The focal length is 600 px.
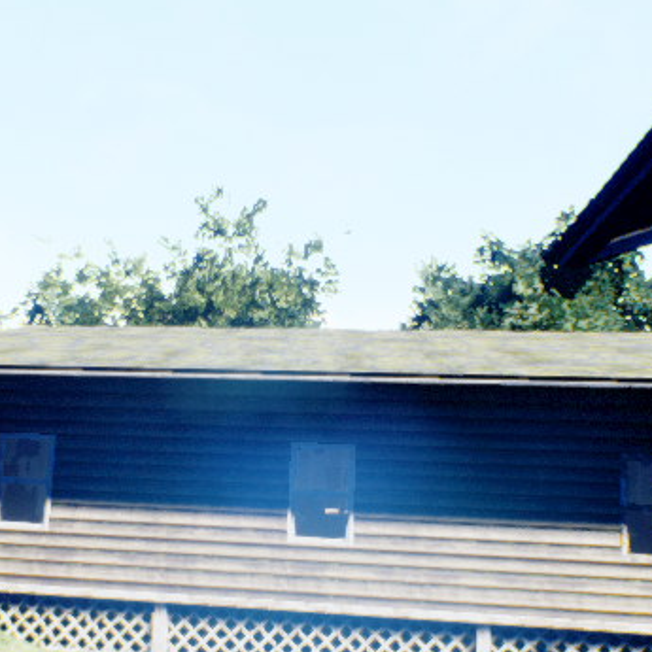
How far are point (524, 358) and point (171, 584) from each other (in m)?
6.82

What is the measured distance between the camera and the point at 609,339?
44.8 feet

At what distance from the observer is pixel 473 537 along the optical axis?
29.6ft

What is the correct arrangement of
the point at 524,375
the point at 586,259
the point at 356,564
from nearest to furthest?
the point at 586,259 < the point at 524,375 < the point at 356,564

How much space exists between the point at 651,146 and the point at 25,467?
1424 centimetres

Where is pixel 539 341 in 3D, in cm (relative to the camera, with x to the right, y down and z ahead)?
(444, 42, 1309)

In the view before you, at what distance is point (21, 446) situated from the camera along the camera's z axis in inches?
540

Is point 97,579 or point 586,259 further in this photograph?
point 97,579

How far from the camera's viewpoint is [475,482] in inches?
364

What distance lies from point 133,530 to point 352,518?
3.56 m

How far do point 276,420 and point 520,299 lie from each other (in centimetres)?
7693

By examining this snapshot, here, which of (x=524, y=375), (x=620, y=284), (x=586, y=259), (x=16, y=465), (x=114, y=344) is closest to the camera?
(x=586, y=259)

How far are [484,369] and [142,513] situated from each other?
579 centimetres

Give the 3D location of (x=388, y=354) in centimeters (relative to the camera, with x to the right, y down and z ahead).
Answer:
(104, 56, 1051)

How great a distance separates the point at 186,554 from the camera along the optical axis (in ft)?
30.0

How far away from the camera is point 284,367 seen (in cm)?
878

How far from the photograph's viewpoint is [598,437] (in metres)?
9.37

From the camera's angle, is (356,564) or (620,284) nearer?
(356,564)

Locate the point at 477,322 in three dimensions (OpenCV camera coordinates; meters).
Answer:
(18.70, 0.16, 78.05)

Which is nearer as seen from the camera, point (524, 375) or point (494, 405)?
point (524, 375)

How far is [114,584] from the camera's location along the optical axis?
905 centimetres

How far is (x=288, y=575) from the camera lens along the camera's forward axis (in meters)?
8.98

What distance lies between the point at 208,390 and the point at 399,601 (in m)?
4.51
